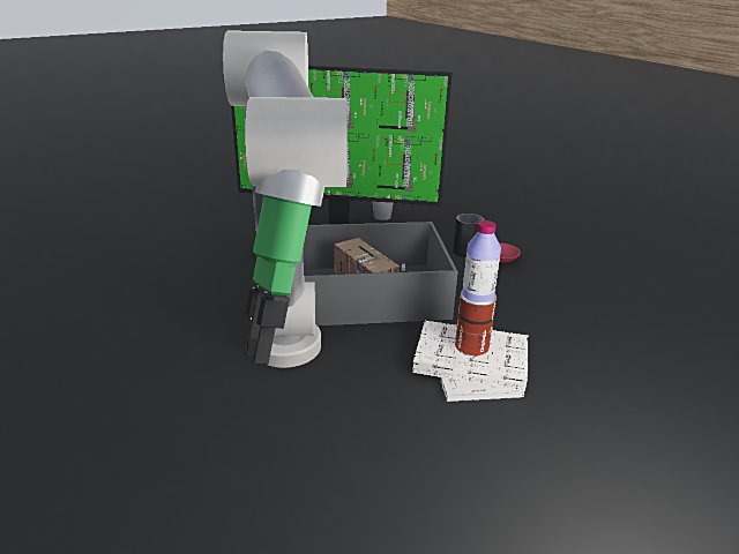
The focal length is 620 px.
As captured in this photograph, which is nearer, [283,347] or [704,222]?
[283,347]

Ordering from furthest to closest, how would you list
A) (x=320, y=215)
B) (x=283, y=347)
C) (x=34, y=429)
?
(x=320, y=215) > (x=283, y=347) > (x=34, y=429)

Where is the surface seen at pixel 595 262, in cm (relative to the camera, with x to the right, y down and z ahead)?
(59.3, -3.8, 161.6)

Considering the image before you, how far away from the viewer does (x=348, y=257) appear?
1391mm

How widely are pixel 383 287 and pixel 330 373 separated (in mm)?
225

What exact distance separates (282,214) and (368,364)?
0.545 metres

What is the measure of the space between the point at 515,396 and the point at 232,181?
1.306 m

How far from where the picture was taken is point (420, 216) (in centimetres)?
185.5

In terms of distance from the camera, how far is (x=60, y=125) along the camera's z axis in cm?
261.3

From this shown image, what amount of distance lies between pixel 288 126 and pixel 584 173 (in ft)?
5.815

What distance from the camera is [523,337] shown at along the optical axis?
123.1cm

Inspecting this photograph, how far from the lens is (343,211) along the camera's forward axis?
1708 mm

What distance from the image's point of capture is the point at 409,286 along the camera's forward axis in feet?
4.278

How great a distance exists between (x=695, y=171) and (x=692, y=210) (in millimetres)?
427

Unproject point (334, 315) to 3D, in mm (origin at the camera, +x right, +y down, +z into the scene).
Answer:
(-75, 83, 1316)

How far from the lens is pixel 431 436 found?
1038 mm

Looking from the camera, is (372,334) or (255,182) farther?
(372,334)

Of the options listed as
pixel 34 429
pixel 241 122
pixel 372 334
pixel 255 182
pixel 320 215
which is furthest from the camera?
pixel 320 215

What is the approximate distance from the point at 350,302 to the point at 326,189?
1.558 feet

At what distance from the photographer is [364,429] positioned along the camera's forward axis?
3.441 feet

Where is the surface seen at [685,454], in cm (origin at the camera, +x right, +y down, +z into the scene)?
(52.2, 29.3, 101.7)

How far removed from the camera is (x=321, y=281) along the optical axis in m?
1.272
